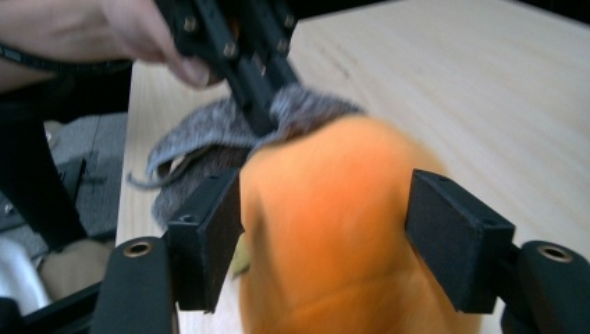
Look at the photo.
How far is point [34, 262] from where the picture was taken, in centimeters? Approximately 31 cm.
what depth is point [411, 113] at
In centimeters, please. Approximately 31 cm.
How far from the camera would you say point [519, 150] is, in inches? Approximately 10 in.
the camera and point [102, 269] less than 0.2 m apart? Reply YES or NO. NO.
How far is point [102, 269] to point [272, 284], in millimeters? Approximately 259 mm.
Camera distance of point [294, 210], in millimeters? Approximately 119 mm.
